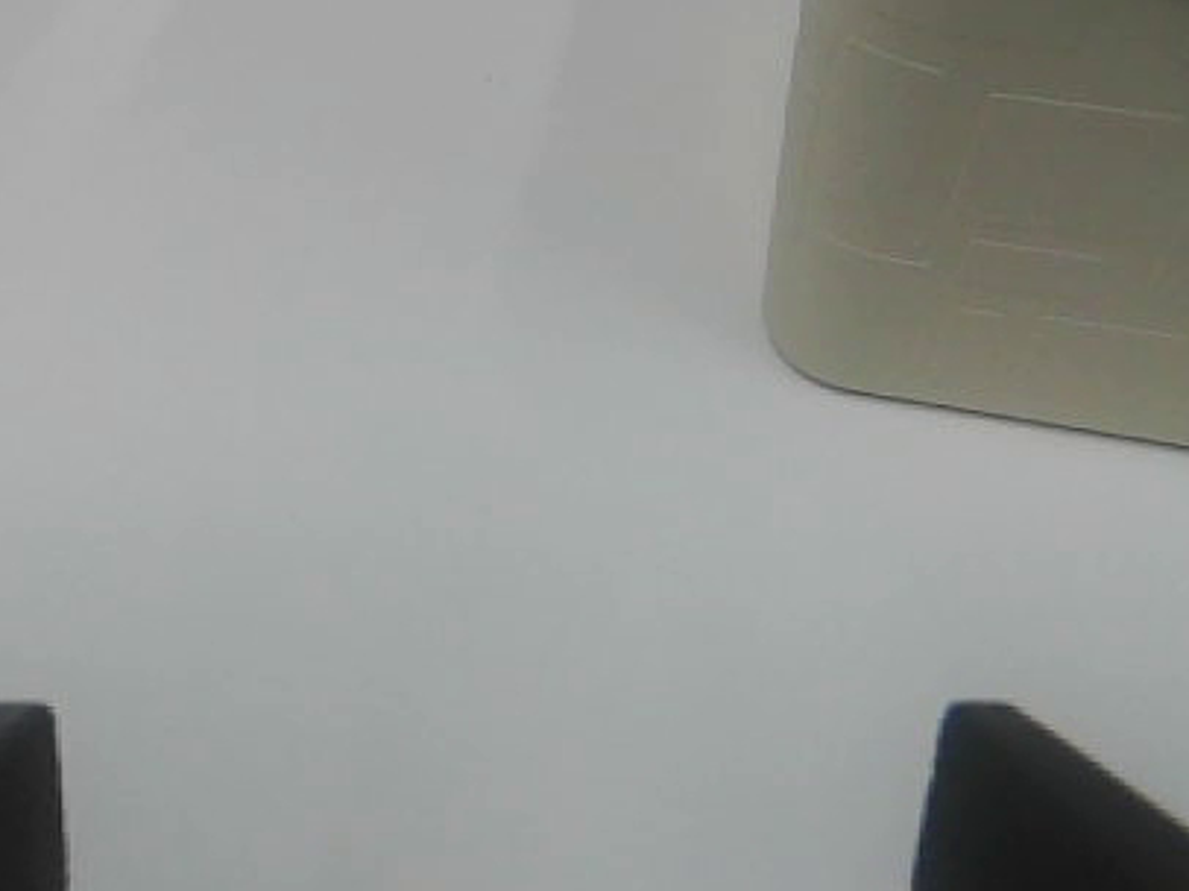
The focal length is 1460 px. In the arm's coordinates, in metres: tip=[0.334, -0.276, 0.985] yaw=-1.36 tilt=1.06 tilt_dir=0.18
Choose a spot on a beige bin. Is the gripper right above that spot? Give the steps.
Beige bin: pixel (1076, 218)
Where the gripper would land: below the picture
Gap right in the picture ≈ 0.166 m
Gap up in the picture ≈ 0.235 m
Picture right, in the arm's axes = (cos(yaw), sin(yaw)) = (cos(-1.36), sin(-1.36)) = (0.209, -0.978)
Picture up, in the arm's axes = (-sin(yaw), cos(yaw)) = (0.978, 0.209)
Move = gap right × picture right + gap up × picture up = 0.166 × (0.209, -0.978) + 0.235 × (0.978, 0.209) = (0.265, -0.113) m
Target = tip + move = (0.334, -0.276) + (0.265, -0.113) = (0.599, -0.389) m
Length of the move = √(0.265² + (-0.113)²) = 0.288 m
Lined up (within 0.02 m)? 0.288 ≥ 0.02, so no
